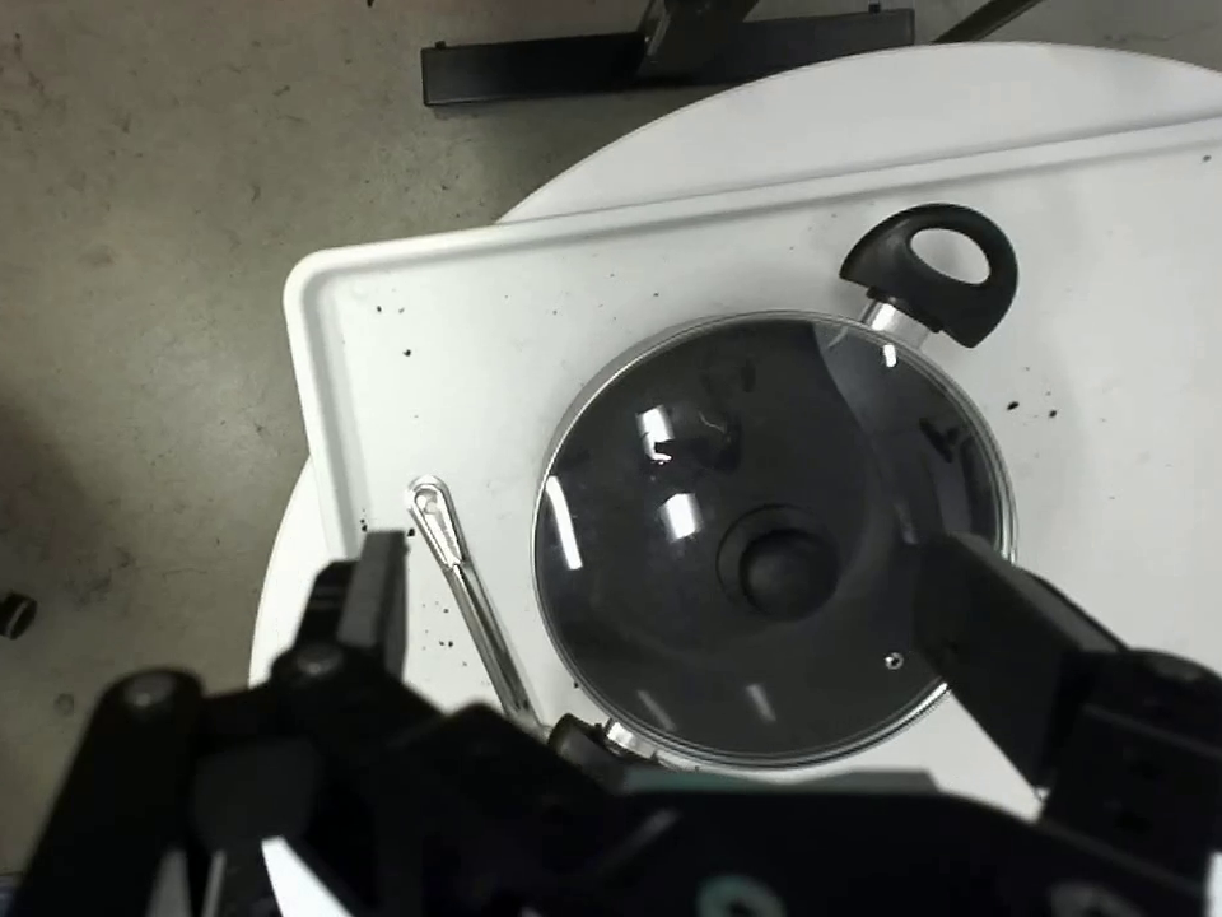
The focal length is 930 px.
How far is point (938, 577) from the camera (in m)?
0.155
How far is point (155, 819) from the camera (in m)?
0.088
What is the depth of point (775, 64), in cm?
122.5
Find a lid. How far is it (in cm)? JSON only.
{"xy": [763, 408], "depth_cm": 52.4}
